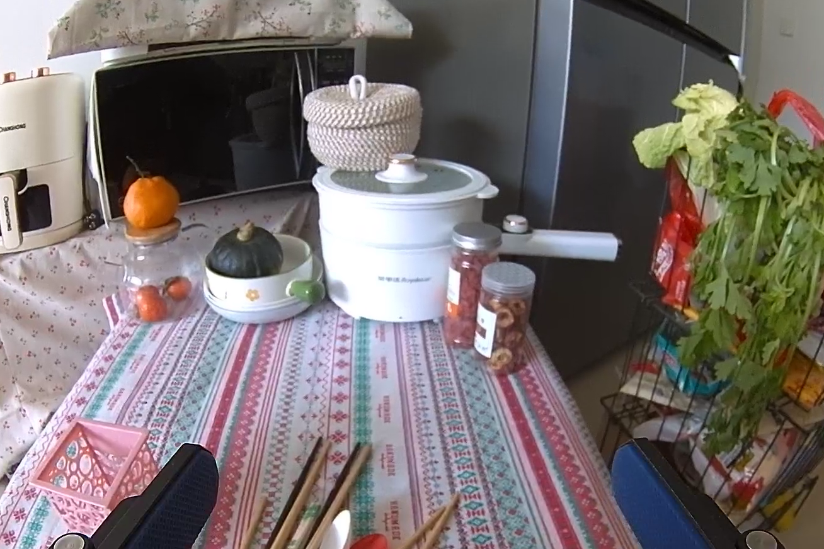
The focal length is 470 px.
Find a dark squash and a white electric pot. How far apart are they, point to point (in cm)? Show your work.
Dark squash: at (246, 252), depth ≈ 58.1 cm
White electric pot: at (386, 224), depth ≈ 53.9 cm
Gap in the image plane ≈ 19.0 cm
Depth gap = 58.1 − 53.9 = 4.2 cm
Straight-line distance = √(gap in the image plane² + depth gap²) = √(19.0² + 4.2²) = 19.5 cm
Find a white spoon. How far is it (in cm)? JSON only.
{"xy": [334, 545], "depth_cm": 31.8}
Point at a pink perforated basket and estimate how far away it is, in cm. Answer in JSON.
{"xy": [99, 463], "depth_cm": 30.2}
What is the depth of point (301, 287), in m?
0.573
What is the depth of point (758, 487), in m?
0.375
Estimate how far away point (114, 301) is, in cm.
67.9
